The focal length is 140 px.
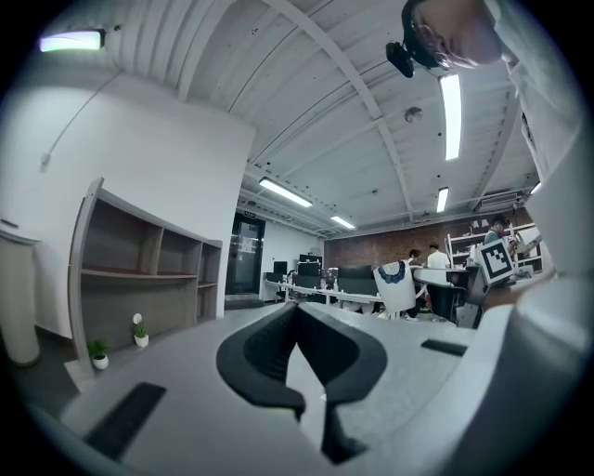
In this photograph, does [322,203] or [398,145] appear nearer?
[398,145]

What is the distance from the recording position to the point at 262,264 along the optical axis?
429.0 cm

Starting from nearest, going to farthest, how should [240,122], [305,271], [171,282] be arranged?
[171,282], [240,122], [305,271]

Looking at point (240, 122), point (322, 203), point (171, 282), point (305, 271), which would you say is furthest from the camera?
point (322, 203)

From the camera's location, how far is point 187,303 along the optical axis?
2.186ft

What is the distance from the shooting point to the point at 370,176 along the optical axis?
7.827ft

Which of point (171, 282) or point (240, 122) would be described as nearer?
point (171, 282)

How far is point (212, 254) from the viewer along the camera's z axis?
1.00 meters

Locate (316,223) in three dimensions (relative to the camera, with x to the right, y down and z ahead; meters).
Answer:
(0.664, -0.376, 4.593)

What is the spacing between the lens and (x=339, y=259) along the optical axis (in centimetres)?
527.5

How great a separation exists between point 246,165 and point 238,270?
2877 mm

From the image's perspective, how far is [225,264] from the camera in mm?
1142

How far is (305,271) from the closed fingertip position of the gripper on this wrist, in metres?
3.04

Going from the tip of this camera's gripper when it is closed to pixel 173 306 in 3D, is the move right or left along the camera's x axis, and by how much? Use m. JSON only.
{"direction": "left", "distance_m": 0.725}

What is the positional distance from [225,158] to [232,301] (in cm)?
352.7

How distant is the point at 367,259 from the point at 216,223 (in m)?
4.86

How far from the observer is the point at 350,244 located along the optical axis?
5.16m

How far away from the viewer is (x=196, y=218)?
101.4 cm

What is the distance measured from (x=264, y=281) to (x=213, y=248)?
3409mm

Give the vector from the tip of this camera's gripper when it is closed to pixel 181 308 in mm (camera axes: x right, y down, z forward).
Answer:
(-705, 394, 542)

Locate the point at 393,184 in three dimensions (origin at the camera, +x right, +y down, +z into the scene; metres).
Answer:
(2.052, -1.066, 2.518)

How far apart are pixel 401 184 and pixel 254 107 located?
8.814ft

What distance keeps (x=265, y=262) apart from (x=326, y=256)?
255.9 centimetres

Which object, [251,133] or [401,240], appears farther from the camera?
[401,240]

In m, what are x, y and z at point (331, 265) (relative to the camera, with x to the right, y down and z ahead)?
(1.425, 1.218, 5.398)

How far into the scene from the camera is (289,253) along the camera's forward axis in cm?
506.6

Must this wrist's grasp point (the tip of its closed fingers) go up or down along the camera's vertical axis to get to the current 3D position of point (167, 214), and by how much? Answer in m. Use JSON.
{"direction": "up", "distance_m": 0.213}
